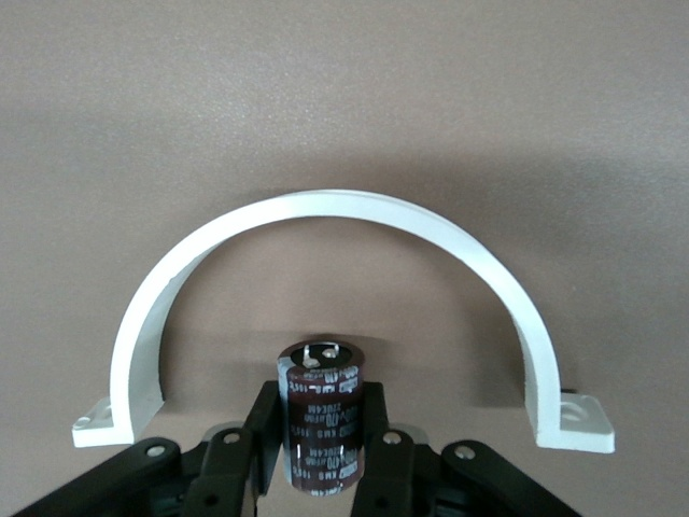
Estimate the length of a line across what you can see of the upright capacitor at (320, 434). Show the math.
Actual span ≈ 5.4 cm
Endpoints: (320, 340), (321, 495)
Apparent span = √((321 - 320)² + (495 - 340)²) = 155 px
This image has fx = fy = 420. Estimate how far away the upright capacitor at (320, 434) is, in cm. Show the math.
Depth = focal length · actual span / apparent span = 420 · 5.4 / 155 = 14.6 cm
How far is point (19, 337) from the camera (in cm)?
17.9
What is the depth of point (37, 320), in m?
0.176
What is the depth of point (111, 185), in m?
0.159
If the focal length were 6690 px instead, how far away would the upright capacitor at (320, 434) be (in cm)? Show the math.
Depth = focal length · actual span / apparent span = 6690 · 5.4 / 155 = 233.1 cm
